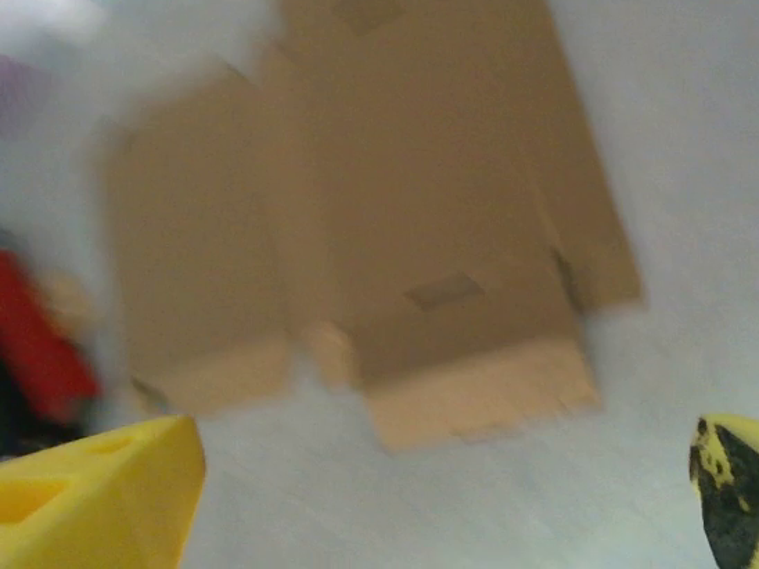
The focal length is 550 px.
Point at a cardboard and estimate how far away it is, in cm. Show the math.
Location: (195, 260)
Endpoints: (170, 101), (218, 409)
Size in the image = sqrt((218 - 170)^2 + (409 - 101)^2) = 312 px
Actual size: about 25.1 cm
Depth = focal length * actual size / size in the image = 550 * 25.1 / 312 = 44.2 cm
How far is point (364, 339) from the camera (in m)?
0.353
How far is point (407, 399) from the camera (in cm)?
33.7
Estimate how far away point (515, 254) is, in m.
0.318
